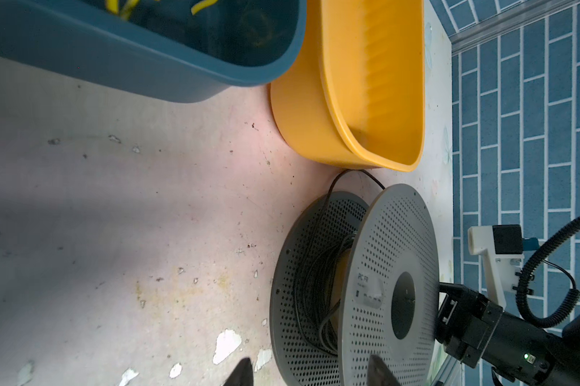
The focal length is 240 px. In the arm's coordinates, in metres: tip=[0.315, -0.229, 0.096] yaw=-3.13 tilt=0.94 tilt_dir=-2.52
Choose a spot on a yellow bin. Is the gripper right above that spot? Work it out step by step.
Yellow bin: pixel (347, 96)
Spot straight below the gripper: (201, 316)
Gap right in the picture ≈ 0.152 m
Gap up in the picture ≈ 0.185 m
Picture right, in the arm's axes = (cos(yaw), sin(yaw)) = (cos(-3.13), sin(-3.13)) = (-1.000, -0.012)
Picture up, in the arm's axes = (-sin(yaw), cos(yaw)) = (0.012, -1.000)
Move = gap right * picture right + gap up * picture up = 0.152 * (-1.000, -0.012) + 0.185 * (0.012, -1.000) = (-0.150, -0.187) m
Goal = tip + move = (0.315, -0.229) + (-0.150, -0.187) = (0.165, -0.416) m
Distance to move = sqrt((-0.150)^2 + (-0.187)^2) = 0.240 m
Lined up (within 0.02 m)? 0.240 >= 0.02, so no
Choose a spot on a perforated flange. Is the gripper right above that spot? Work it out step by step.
Perforated flange: pixel (309, 369)
Spot straight below the gripper: (201, 316)
Gap right in the picture ≈ 0.092 m
Gap up in the picture ≈ -0.065 m
Picture right, in the arm's axes = (cos(yaw), sin(yaw)) = (cos(-3.13), sin(-3.13)) = (-1.000, -0.012)
Picture up, in the arm's axes = (-sin(yaw), cos(yaw)) = (0.012, -1.000)
Move = gap right * picture right + gap up * picture up = 0.092 * (-1.000, -0.012) + (-0.065) * (0.012, -1.000) = (-0.093, 0.064) m
Goal = tip + move = (0.315, -0.229) + (-0.093, 0.064) = (0.222, -0.165) m
Distance to move = sqrt((-0.093)^2 + 0.064^2) = 0.113 m
Lined up (within 0.02 m)? 0.113 >= 0.02, so no
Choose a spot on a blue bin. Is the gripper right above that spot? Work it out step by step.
Blue bin: pixel (172, 55)
Spot straight below the gripper: (201, 316)
Gap right in the picture ≈ -0.043 m
Gap up in the picture ≈ 0.102 m
Picture right, in the arm's axes = (cos(yaw), sin(yaw)) = (cos(-3.13), sin(-3.13)) = (-1.000, -0.012)
Picture up, in the arm's axes = (-sin(yaw), cos(yaw)) = (0.012, -1.000)
Move = gap right * picture right + gap up * picture up = -0.043 * (-1.000, -0.012) + 0.102 * (0.012, -1.000) = (0.044, -0.101) m
Goal = tip + move = (0.315, -0.229) + (0.044, -0.101) = (0.359, -0.330) m
Distance to move = sqrt(0.044^2 + (-0.101)^2) = 0.110 m
Lined up (within 0.02 m)? 0.110 >= 0.02, so no
